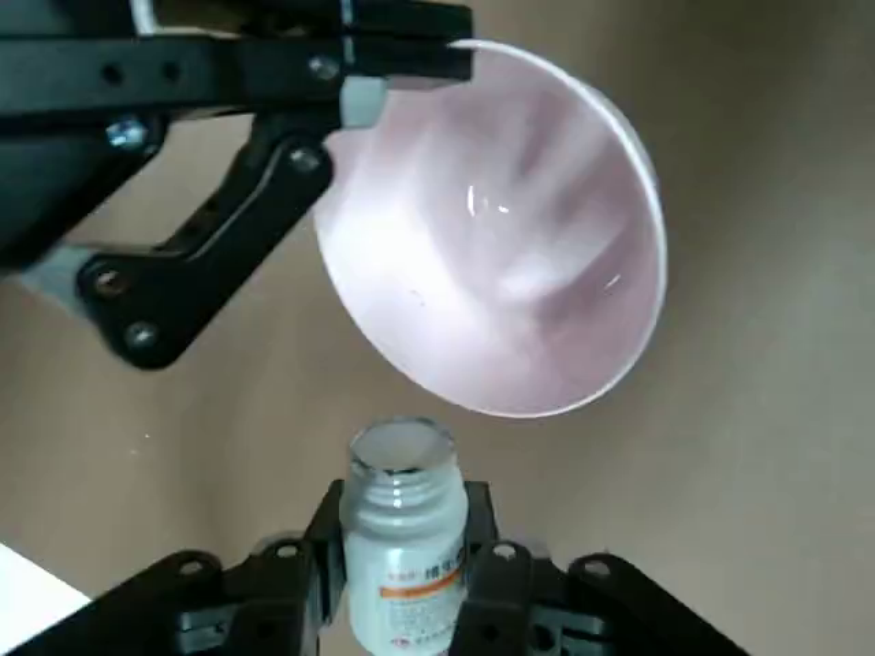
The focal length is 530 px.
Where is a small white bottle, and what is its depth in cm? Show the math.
Location: (405, 499)
Opposite edges: (345, 537), (462, 537)
Apparent size = 462 − 345 = 117 px
True size ≈ 2.8 cm
Depth = focal length × true size / apparent size = 530 × 2.8 / 117 = 12.7 cm
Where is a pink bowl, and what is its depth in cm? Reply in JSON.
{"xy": [490, 228], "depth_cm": 21.0}
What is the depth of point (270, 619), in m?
0.08
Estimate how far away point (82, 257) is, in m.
0.10
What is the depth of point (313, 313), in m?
0.44
